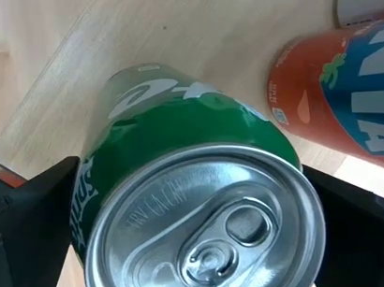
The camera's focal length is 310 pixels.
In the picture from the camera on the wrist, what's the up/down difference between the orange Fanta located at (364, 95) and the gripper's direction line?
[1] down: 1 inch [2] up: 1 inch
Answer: [2]
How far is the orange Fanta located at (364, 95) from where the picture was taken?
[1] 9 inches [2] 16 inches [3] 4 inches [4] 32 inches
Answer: [3]
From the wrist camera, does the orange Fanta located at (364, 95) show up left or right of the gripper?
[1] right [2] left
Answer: [1]
